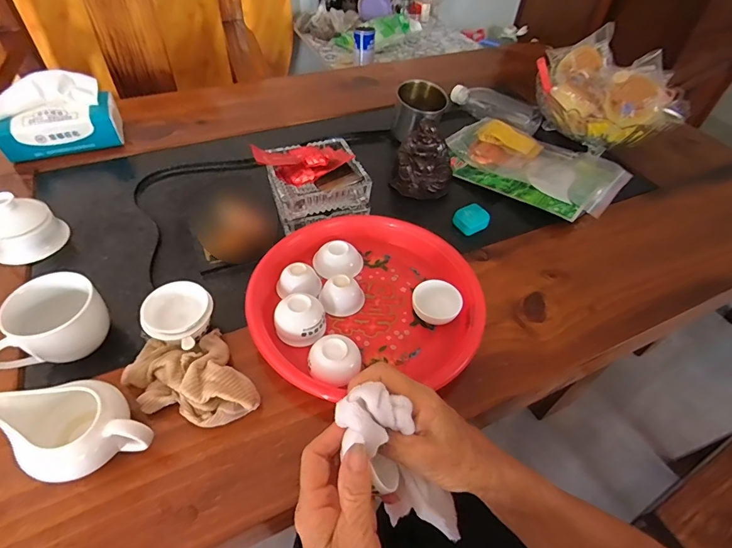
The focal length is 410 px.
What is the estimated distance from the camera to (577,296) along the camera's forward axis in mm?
501

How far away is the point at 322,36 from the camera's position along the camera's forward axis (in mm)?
1421

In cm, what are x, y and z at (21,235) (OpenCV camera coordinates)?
(-41.3, -4.6, 49.0)

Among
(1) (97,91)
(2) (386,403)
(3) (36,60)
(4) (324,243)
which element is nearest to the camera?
(2) (386,403)

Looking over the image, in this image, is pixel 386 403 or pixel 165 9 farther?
pixel 165 9

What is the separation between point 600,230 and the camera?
575 mm

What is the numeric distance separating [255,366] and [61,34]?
4.835 feet

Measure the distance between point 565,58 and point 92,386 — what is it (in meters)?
0.808

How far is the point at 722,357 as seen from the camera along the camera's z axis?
145.6 cm

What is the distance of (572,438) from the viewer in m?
1.140

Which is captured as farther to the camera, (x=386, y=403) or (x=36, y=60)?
(x=36, y=60)

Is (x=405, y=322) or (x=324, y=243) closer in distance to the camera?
(x=405, y=322)

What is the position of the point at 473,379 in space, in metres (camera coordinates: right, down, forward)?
(0.111, 0.110, 0.422)

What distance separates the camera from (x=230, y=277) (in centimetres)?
51.0

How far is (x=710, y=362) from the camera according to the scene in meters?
1.468

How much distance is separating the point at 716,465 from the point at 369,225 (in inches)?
28.75

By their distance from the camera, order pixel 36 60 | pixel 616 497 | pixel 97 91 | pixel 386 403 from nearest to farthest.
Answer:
pixel 386 403 < pixel 97 91 < pixel 616 497 < pixel 36 60

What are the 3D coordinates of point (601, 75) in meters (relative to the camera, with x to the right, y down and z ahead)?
(0.408, -0.344, 0.707)

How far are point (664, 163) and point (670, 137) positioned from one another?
0.053m

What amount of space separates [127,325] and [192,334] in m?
0.097

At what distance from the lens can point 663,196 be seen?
675mm

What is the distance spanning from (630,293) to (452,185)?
0.293 m

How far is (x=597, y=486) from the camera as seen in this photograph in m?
1.091
